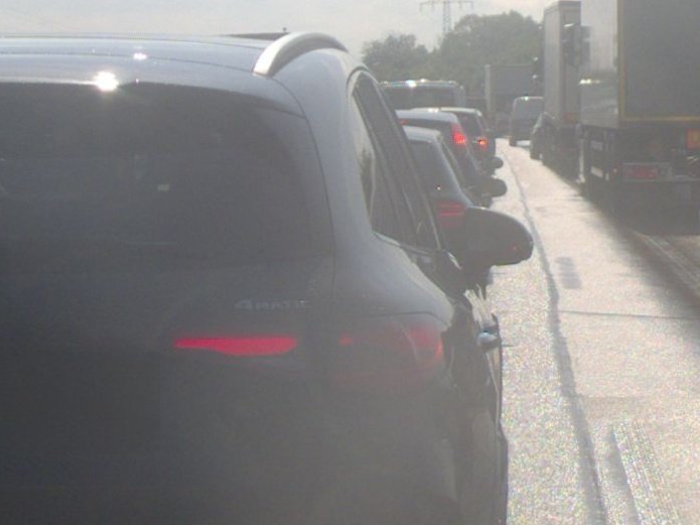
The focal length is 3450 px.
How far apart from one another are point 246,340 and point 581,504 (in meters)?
7.30

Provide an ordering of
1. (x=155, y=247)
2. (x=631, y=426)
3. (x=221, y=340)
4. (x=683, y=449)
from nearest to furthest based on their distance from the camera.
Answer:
(x=221, y=340), (x=155, y=247), (x=683, y=449), (x=631, y=426)

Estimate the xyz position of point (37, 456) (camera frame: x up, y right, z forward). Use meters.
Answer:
(-0.33, -0.53, 5.89)

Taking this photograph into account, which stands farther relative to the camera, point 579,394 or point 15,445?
point 579,394

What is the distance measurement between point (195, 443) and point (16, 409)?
0.33 metres

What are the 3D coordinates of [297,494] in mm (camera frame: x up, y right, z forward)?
(-390, -89, 5878)

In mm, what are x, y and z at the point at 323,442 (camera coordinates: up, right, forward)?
(-306, -45, 5902)

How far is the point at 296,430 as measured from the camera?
587cm

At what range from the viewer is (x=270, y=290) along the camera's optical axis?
597 centimetres

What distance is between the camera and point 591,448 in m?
15.3

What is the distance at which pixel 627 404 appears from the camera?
691 inches

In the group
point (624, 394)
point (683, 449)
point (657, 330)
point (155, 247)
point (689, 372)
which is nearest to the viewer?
point (155, 247)

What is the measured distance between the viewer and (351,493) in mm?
5795

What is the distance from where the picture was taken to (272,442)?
19.3ft

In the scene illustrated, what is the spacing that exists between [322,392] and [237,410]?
0.65 feet

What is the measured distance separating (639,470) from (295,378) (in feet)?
28.9

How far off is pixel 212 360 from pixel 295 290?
241 mm

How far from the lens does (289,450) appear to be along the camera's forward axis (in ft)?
19.3

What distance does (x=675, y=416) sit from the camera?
55.9 ft

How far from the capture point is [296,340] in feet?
19.3

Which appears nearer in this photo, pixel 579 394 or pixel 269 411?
pixel 269 411

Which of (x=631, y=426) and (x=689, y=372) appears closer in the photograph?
(x=631, y=426)

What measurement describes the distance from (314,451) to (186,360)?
266mm
